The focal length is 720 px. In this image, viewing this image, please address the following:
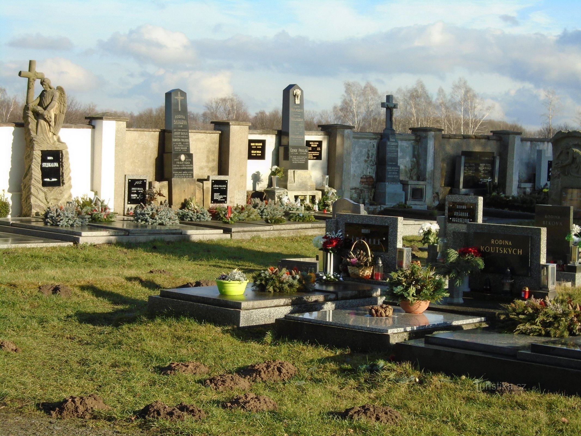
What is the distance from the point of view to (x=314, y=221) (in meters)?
18.0

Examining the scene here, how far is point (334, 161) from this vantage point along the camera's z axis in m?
23.0

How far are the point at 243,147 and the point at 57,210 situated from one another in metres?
6.66

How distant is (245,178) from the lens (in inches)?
801

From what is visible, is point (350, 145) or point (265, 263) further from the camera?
point (350, 145)

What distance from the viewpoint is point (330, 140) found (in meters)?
23.2

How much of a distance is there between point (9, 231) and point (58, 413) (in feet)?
35.4

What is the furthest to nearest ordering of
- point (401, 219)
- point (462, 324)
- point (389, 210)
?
point (389, 210) → point (401, 219) → point (462, 324)

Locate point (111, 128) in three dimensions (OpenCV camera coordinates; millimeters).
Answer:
(-4489, -2255, 18125)

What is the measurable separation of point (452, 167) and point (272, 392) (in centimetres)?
2119

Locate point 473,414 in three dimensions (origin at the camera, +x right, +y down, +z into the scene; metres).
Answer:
(1.33, 1.42, 5.21)

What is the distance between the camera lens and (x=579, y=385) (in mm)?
5715

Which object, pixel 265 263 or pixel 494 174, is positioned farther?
pixel 494 174

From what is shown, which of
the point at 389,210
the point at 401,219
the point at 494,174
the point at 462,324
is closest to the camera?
the point at 462,324

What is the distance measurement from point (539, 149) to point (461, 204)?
54.9 feet

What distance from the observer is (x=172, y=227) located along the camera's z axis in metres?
15.5

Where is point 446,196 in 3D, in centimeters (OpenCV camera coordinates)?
(281, -38, 1295)

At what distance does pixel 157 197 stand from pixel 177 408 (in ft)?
44.7

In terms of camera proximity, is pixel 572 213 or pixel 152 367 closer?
pixel 152 367

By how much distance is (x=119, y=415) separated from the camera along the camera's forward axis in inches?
199

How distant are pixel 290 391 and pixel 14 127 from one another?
43.0ft

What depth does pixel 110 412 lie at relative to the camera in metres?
5.12

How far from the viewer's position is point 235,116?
225 ft
